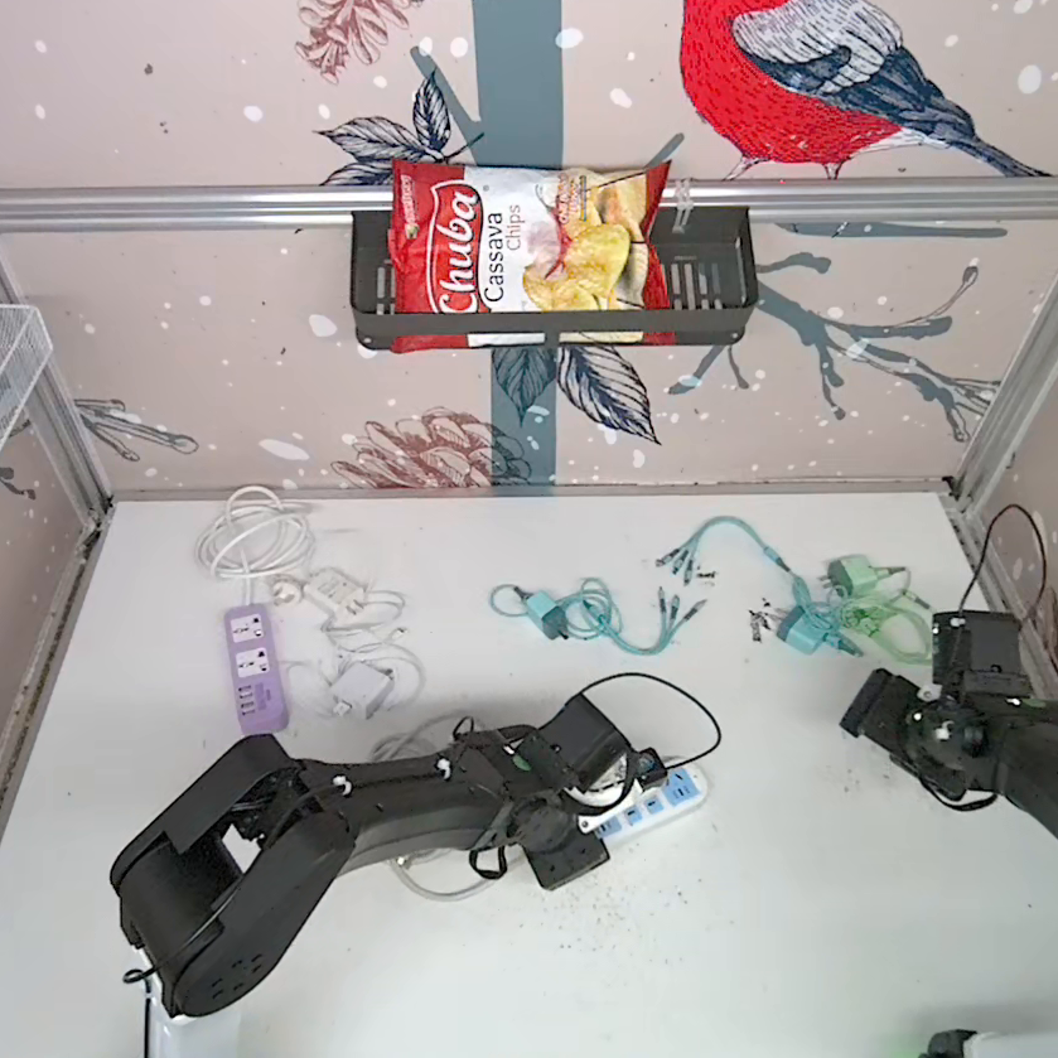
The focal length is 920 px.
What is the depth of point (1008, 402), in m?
1.174
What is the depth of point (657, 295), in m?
0.938
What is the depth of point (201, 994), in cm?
47.8
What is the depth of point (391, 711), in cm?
100.4
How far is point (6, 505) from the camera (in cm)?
110.1
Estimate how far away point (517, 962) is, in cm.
85.5
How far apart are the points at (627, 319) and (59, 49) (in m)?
0.604
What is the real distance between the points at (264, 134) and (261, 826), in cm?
72.0
